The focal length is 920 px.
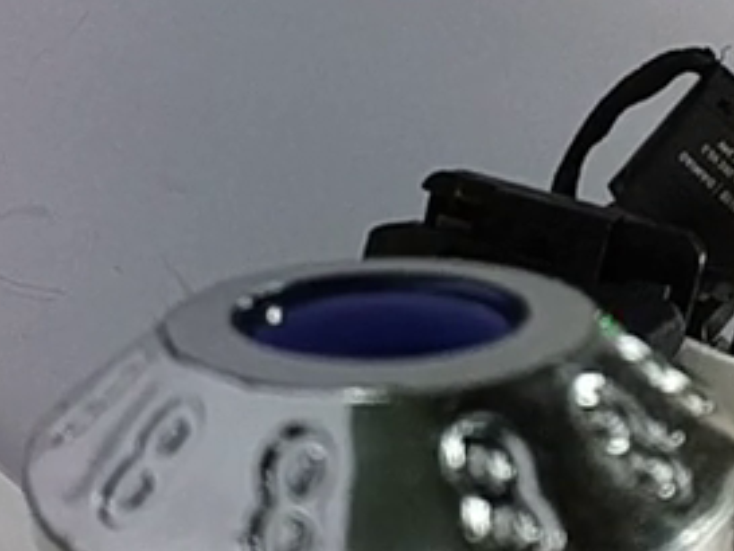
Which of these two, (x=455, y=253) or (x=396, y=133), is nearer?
(x=455, y=253)

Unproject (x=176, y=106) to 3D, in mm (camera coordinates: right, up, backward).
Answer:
(-146, 128, -679)

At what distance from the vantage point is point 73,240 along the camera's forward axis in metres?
0.703

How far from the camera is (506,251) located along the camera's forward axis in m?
0.192

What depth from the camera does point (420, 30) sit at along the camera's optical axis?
665 millimetres

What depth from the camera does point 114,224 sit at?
2.299 ft

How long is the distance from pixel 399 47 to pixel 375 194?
114 mm

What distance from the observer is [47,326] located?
2.356 feet

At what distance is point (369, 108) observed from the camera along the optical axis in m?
0.680

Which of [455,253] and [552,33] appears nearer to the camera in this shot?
[455,253]

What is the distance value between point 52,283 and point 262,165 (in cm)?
19.7

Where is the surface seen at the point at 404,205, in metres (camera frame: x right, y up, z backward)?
(0.029, 0.053, -0.698)

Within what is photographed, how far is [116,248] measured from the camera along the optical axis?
705mm

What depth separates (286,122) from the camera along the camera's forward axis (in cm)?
68.3

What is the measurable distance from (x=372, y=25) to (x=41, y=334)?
0.363 m

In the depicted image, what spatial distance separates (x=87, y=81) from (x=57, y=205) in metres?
0.100
